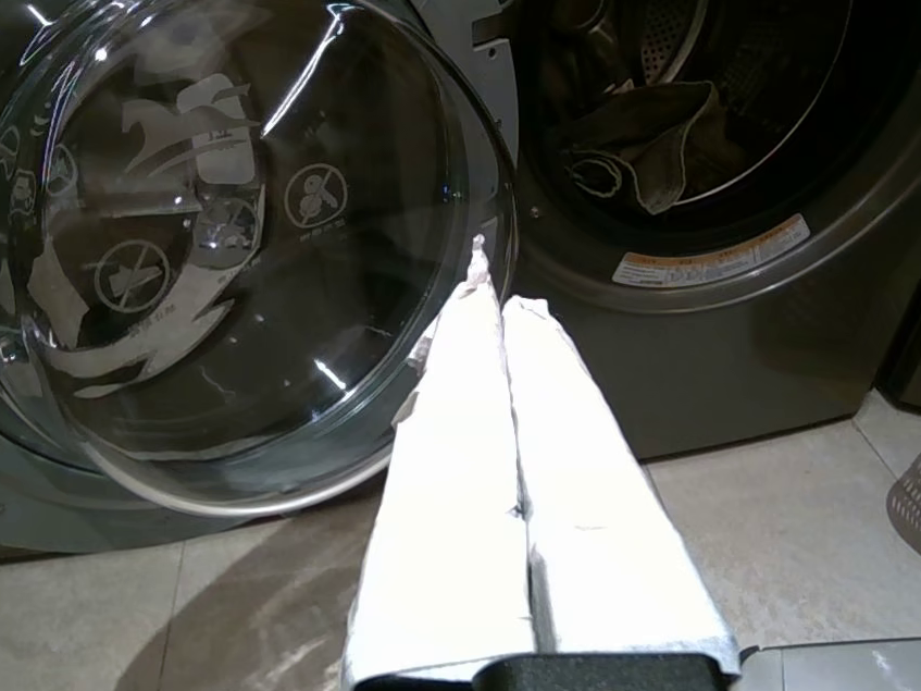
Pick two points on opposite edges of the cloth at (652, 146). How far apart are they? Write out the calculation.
Physical size ≈ 18.1 cm
Opposite edges: (575, 181), (725, 115)
Size in pixels = √((725 - 575)² + (181 - 115)²) = 164 px
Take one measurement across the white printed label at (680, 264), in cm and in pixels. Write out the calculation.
Physical size ≈ 24.4 cm
Opposite edges: (612, 280), (807, 236)
Size in pixels = √((807 - 612)² + (280 - 236)²) = 200 px
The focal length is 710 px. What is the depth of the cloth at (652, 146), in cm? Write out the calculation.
Distance from the camera = focal length × physical size / size in pixels = 710 × 18.1 / 164 = 78.4 cm
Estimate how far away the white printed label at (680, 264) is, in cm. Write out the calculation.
Distance from the camera = focal length × physical size / size in pixels = 710 × 24.4 / 200 = 86.6 cm
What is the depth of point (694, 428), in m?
0.996
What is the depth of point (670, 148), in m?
0.807
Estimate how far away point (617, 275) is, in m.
0.835
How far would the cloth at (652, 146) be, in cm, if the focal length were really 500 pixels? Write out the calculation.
Distance from the camera = focal length × physical size / size in pixels = 500 × 18.1 / 164 = 55.2 cm
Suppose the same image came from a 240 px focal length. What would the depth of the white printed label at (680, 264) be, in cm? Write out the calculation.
Distance from the camera = focal length × physical size / size in pixels = 240 × 24.4 / 200 = 29.3 cm
